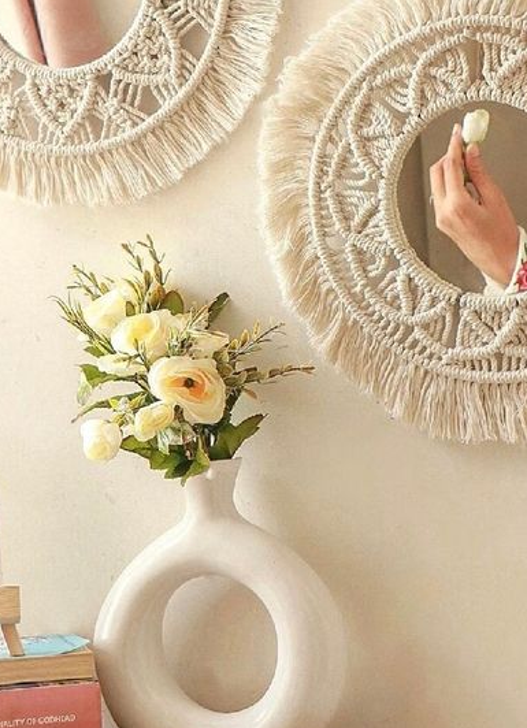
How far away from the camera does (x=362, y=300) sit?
145 centimetres

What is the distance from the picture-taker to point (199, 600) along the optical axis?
5.12 feet

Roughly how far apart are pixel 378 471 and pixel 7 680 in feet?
1.39

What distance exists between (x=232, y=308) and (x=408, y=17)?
14.3 inches

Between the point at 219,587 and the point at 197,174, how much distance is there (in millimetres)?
447

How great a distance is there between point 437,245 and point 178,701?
0.54 m

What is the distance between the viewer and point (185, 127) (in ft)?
4.96

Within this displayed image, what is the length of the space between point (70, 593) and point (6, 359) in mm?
272

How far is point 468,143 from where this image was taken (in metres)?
1.40

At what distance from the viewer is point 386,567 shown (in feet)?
4.91

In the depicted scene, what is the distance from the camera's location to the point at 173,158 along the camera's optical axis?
4.99 feet

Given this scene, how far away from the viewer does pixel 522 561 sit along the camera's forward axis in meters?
1.45

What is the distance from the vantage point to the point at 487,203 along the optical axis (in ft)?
4.60

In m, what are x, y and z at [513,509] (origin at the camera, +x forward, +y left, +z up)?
(1.45, -0.26, -0.15)

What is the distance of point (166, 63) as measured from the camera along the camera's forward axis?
1501 mm

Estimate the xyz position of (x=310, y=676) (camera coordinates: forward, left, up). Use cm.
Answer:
(141, -5, -30)

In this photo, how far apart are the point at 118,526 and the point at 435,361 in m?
0.41

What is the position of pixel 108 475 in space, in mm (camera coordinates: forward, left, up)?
(1592, 171, -123)
